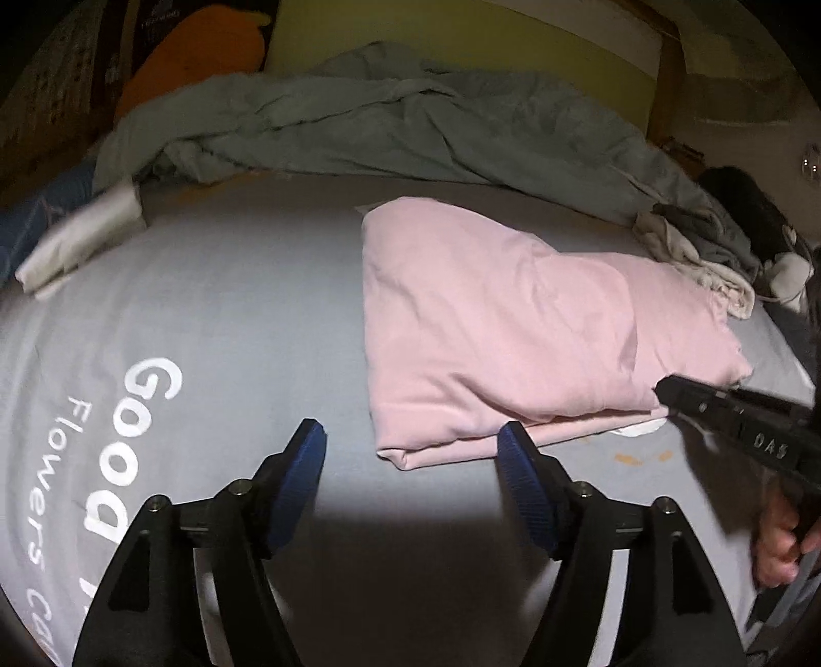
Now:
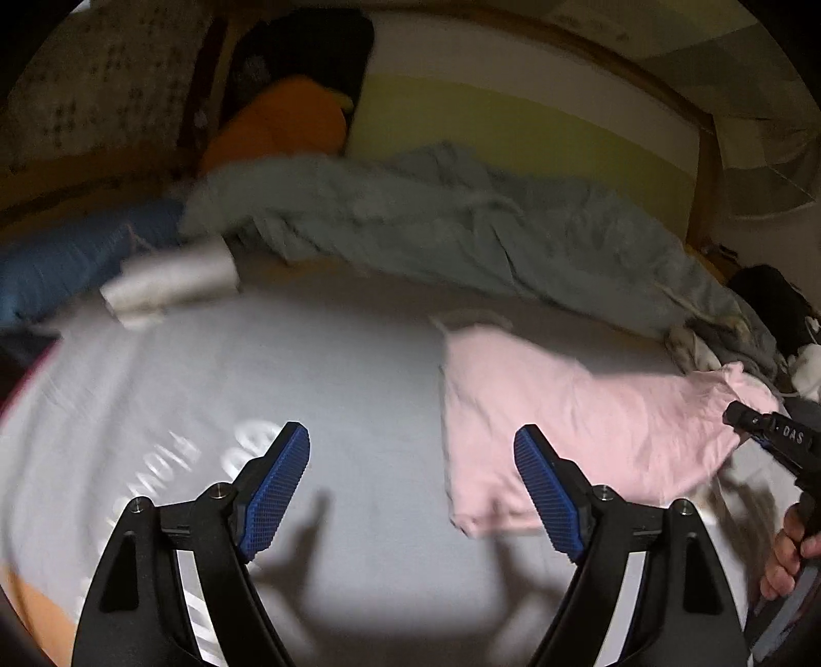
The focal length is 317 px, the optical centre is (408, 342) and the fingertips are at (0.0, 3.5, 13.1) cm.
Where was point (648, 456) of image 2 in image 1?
[635, 352]
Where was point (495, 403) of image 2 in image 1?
[426, 281]
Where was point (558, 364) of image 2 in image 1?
[509, 234]
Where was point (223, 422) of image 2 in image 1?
[115, 370]
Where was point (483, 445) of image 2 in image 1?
[411, 341]
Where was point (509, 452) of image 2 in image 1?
[448, 352]
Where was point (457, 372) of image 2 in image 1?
[376, 250]
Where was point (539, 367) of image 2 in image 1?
[484, 237]
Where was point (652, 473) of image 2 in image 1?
[643, 370]
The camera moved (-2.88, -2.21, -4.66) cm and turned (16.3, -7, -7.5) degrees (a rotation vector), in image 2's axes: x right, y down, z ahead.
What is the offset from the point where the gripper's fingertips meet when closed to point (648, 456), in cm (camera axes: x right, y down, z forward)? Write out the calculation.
Same point in image 1: (635, 352)
Lens distortion: too large to triangulate
Estimated depth ≈ 18.0 cm
Right of the camera ≈ 18.6 cm
Down from the camera ≈ 8.8 cm
From the fingertips = (right, down, depth) - fingertips = (18.6, 8.8, 18.0) - (0.0, 3.5, 13.1) = (18.6, 5.3, 4.9) cm
If I closed now, would that point be between the fingertips? no
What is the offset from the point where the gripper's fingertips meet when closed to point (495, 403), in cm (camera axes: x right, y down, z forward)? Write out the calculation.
Same point in image 1: (426, 281)
Lens distortion: too large to triangulate
Estimated depth ≈ 20.7 cm
Right of the camera ≈ 6.0 cm
Down from the camera ≈ 4.1 cm
From the fingertips = (right, down, depth) - fingertips = (6.0, 4.1, 20.7) - (0.0, 3.5, 13.1) = (6.0, 0.6, 7.6) cm
If I closed now, would that point be between the fingertips? no
